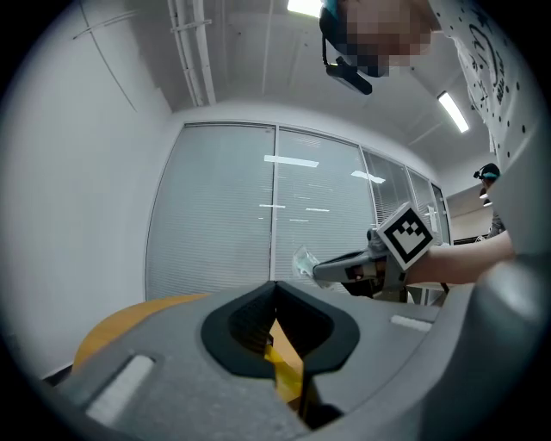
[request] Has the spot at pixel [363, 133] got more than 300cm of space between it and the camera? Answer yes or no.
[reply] no
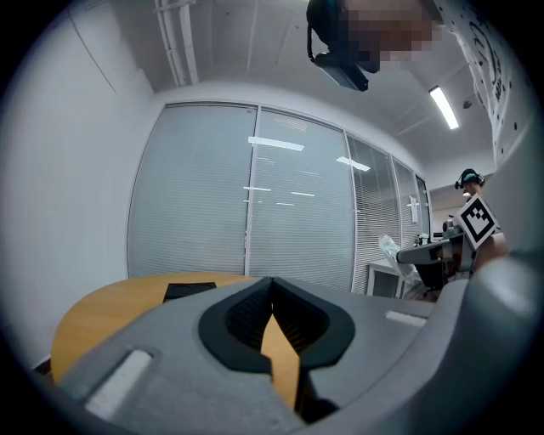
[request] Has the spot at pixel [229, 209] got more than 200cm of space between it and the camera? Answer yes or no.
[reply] no
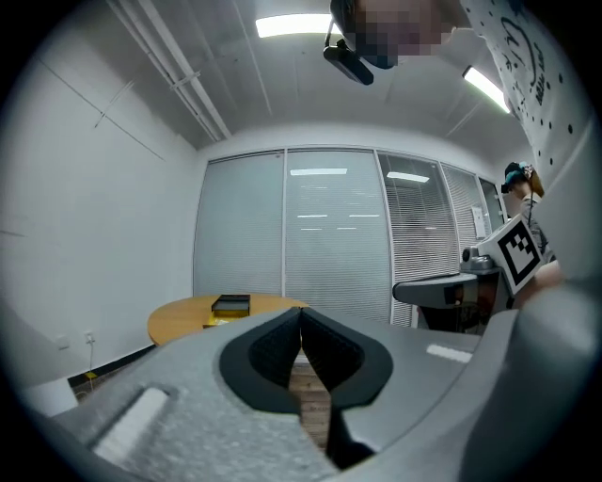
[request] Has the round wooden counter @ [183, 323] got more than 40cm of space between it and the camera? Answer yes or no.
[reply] yes
